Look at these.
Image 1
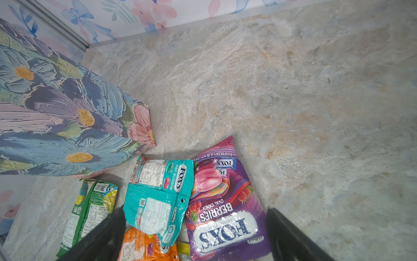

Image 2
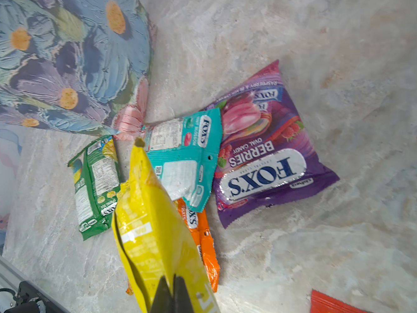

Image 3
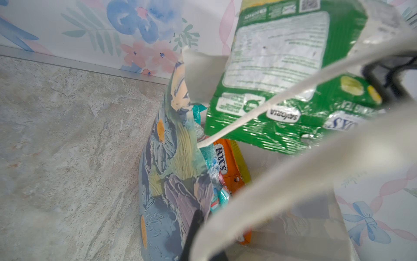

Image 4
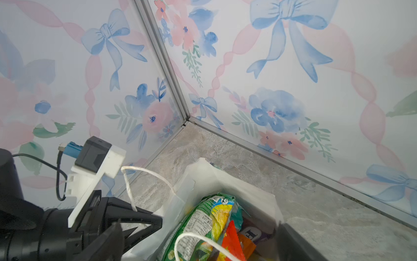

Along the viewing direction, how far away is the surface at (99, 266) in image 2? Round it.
14 in
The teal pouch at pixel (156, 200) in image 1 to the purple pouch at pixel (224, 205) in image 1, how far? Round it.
5 in
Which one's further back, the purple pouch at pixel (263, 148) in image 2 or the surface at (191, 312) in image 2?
The purple pouch at pixel (263, 148) in image 2
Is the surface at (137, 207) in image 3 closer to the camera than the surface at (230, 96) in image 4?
Yes
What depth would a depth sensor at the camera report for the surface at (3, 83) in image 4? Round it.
13 in
